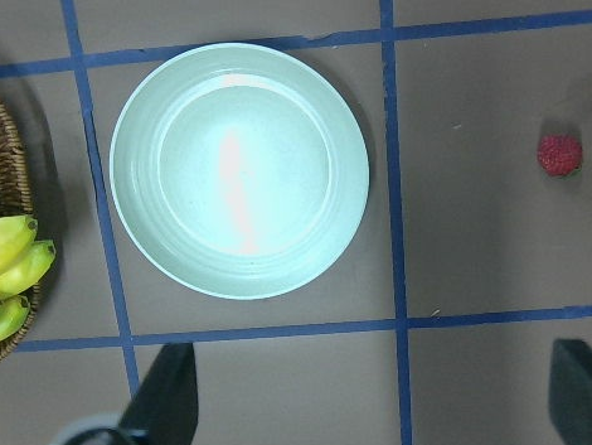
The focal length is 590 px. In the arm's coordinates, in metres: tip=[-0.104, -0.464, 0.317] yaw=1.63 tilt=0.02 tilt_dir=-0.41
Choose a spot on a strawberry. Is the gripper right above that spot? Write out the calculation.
Strawberry: at (559, 151)
Going straight down, the gripper lands at: (358, 172)
Gap right in the picture ≈ 0.147 m
Gap up in the picture ≈ 0.015 m
Picture right, in the arm's axes = (cos(yaw), sin(yaw)) = (cos(1.63), sin(1.63)) = (-0.059, 0.998)
Picture up, in the arm's axes = (-sin(yaw), cos(yaw)) = (-0.998, -0.059)
Move = gap right × picture right + gap up × picture up = 0.147 × (-0.059, 0.998) + 0.015 × (-0.998, -0.059) = (-0.024, 0.146) m
New position = tip + move = (-0.104, -0.464) + (-0.024, 0.146) = (-0.128, -0.318) m
Distance to move = √((-0.024)² + 0.146²) = 0.148 m
Lined up (within 0.02 m)? 0.148 ≥ 0.02, so no
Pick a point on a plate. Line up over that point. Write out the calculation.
Plate: at (239, 170)
Going straight down, the gripper lands at: (358, 172)
Gap right in the picture ≈ -0.093 m
Gap up in the picture ≈ 0.001 m
Picture right, in the arm's axes = (cos(yaw), sin(yaw)) = (cos(1.63), sin(1.63)) = (-0.059, 0.998)
Picture up, in the arm's axes = (-sin(yaw), cos(yaw)) = (-0.998, -0.059)
Move = gap right × picture right + gap up × picture up = -0.093 × (-0.059, 0.998) + 0.001 × (-0.998, -0.059) = (0.004, -0.093) m
New position = tip + move = (-0.104, -0.464) + (0.004, -0.093) = (-0.100, -0.557) m
Distance to move = √(0.004² + (-0.093)²) = 0.093 m
Lined up before moving (within 0.02 m)? 0.093 ≥ 0.02, so no
